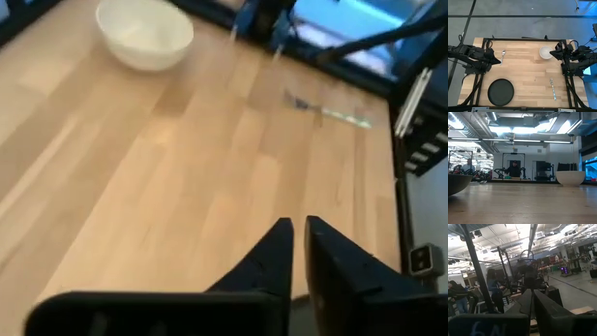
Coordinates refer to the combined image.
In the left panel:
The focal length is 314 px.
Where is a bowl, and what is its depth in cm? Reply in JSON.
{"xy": [144, 32], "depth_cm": 57.5}
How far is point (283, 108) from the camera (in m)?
0.632
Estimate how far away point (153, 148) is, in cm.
48.0
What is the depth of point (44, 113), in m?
0.448
